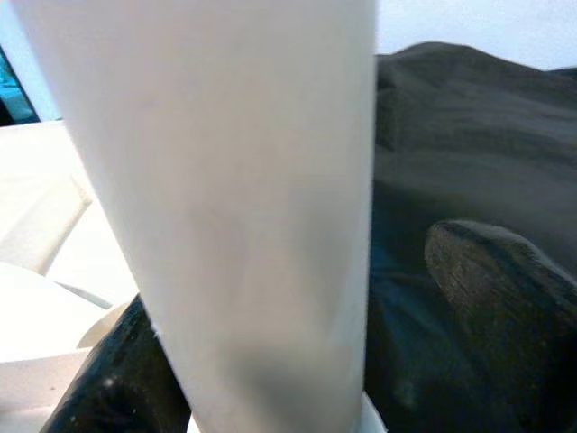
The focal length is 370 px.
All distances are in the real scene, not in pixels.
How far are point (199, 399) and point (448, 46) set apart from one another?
0.46m

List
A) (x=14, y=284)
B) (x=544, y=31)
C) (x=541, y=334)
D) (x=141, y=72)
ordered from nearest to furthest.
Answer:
(x=141, y=72) → (x=541, y=334) → (x=14, y=284) → (x=544, y=31)

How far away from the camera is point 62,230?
0.25 meters

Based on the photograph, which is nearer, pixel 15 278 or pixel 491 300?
pixel 491 300

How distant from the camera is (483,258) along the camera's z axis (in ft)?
0.24

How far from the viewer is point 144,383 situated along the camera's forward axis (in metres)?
0.06

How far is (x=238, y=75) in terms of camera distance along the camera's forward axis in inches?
1.53

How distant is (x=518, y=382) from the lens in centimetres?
6.5

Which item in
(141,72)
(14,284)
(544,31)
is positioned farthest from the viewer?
(544,31)

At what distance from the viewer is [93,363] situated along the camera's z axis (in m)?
0.06

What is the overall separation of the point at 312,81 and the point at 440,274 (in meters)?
0.07

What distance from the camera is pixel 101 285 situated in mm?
206

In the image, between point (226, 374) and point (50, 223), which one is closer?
point (226, 374)

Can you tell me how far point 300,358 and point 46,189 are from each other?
0.28m

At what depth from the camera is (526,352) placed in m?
0.06

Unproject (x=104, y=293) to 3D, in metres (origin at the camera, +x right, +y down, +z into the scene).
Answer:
(-0.102, 0.045, 0.200)

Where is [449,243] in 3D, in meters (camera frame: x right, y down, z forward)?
(0.039, 0.007, 0.088)

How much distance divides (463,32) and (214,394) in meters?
0.46

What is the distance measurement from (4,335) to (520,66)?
490 mm

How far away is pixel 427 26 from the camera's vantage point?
41.7cm

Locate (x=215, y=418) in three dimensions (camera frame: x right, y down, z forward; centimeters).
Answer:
(-1.3, 3.7, 6.5)

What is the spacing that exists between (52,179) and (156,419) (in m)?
0.28

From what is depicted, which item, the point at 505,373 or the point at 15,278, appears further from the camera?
the point at 15,278
